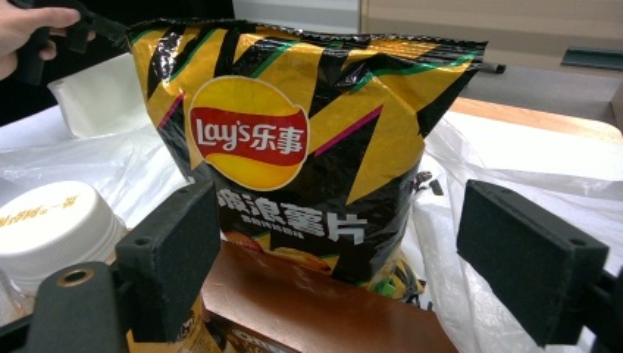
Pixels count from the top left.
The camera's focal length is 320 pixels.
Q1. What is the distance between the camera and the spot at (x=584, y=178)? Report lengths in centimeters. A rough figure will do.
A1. 33 centimeters.

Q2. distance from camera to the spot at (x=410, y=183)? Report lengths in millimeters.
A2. 137 millimeters.

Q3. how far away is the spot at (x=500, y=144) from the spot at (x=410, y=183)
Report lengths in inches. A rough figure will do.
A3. 12 inches.

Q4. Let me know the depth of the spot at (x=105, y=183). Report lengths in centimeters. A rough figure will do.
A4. 37 centimeters.

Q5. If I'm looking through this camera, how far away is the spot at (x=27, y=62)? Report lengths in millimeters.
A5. 371 millimeters.

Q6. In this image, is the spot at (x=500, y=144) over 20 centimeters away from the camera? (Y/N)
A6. Y.

